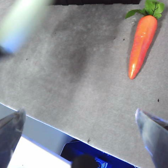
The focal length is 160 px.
Depth reading at the tapered carrot at (140, 45)?

13.1 inches

Across and up/down, how far is the tapered carrot at (140, 45) from where the TCP is pointing?

Right: 4.8 inches, up: 0.9 inches

